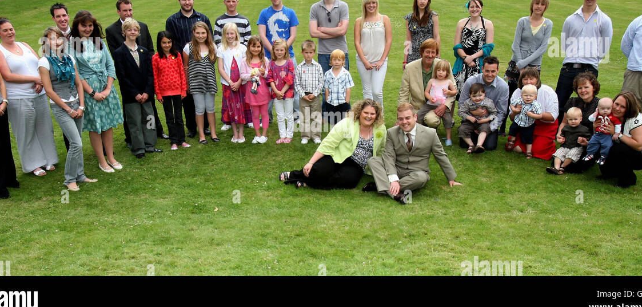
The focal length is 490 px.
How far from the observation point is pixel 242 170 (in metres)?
7.66

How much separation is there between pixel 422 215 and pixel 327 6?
14.5 feet

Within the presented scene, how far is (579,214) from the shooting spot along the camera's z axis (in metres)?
6.09

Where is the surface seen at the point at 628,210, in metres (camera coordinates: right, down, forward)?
(3.88, 0.72, 6.18)

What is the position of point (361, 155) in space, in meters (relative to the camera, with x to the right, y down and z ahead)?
(0.58, 0.03, 7.07)

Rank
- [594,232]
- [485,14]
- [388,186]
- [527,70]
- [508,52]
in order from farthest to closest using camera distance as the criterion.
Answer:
[485,14] > [508,52] > [527,70] > [388,186] > [594,232]

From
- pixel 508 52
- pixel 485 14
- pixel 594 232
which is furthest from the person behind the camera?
pixel 485 14

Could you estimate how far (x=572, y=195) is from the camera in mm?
6639

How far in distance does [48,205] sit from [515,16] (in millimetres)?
18351

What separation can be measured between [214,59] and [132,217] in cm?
340

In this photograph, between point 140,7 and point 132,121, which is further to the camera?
point 140,7

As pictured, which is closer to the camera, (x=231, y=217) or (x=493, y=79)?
(x=231, y=217)

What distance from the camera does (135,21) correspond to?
7699mm

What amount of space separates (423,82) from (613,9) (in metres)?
16.6

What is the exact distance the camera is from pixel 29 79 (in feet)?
22.6

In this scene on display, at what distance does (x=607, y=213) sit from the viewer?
6105mm

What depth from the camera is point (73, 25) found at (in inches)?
278

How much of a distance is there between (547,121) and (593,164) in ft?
3.20

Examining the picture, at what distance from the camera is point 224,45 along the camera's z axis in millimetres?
8531

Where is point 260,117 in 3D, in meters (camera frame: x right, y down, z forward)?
(-1.18, -0.70, 9.56)

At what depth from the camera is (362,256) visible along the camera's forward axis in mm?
5144

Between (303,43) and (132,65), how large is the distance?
2763mm

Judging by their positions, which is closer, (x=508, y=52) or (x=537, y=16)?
(x=537, y=16)
